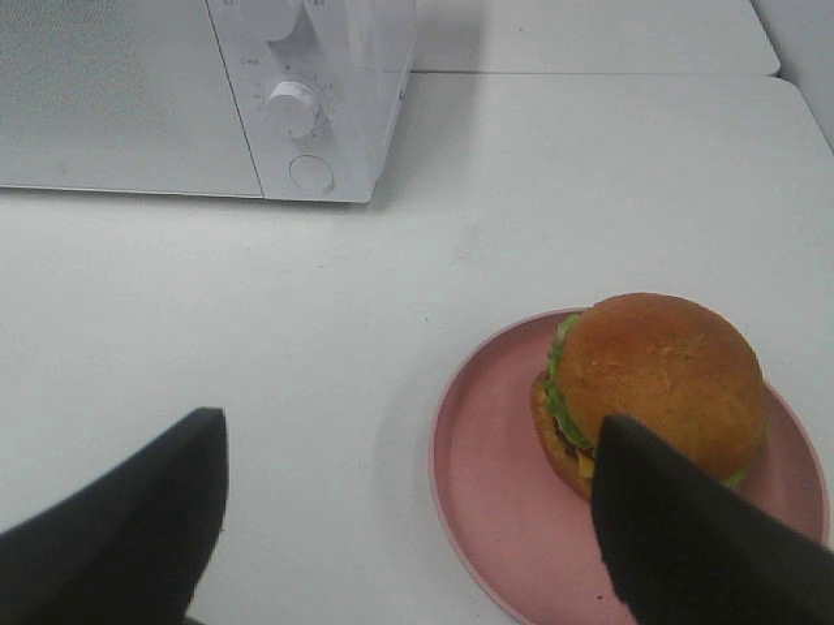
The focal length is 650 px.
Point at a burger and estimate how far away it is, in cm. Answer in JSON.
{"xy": [658, 371], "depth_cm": 30.1}
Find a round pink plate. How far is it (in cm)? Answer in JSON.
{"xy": [489, 488], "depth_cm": 37.1}
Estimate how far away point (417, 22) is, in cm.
70.4
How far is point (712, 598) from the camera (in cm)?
8.4
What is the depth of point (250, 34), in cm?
42.7
